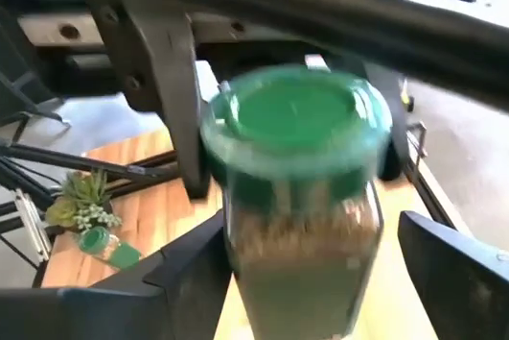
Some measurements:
Identify whether the end effector should move up or down in the wrist image to point at the green-lidded spice jar at (296,126).
up
State the lateral offset of the green-lidded spice jar at (296,126) with respect to the gripper tips. Give it in centimeters. Roughly is fine.
1 centimetre to the left
